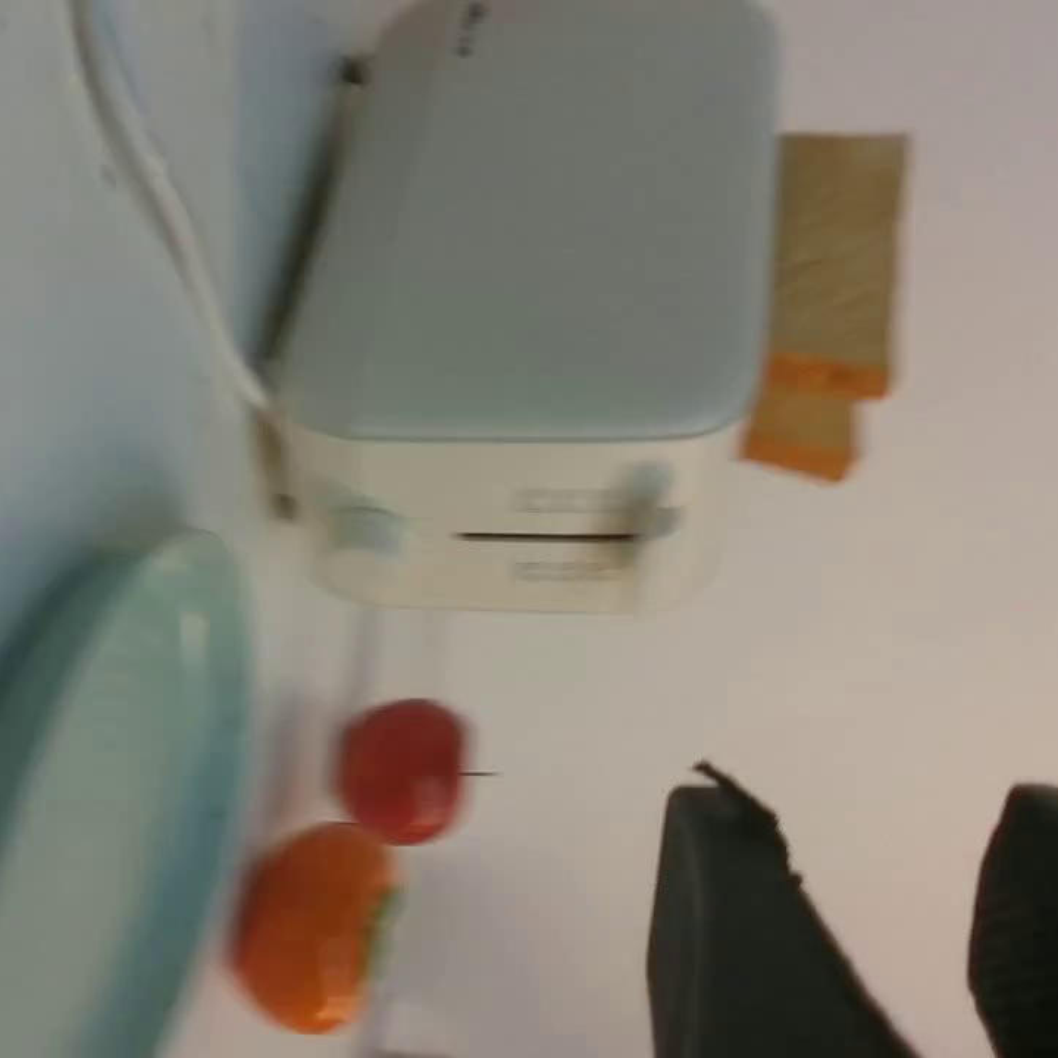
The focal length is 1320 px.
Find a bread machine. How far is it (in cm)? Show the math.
Position in the image: (526, 235)
Edge pixels: (297, 294), (768, 311)
Apparent span = sqrt((768 - 297)**2 + (311 - 294)**2) = 471 px
Real span ~ 15.2 cm
Depth = focal length * real span / apparent span = 1320 * 15.2 / 471 = 42.6 cm
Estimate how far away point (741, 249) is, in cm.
42.3
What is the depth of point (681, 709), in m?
0.872
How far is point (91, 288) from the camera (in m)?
0.292
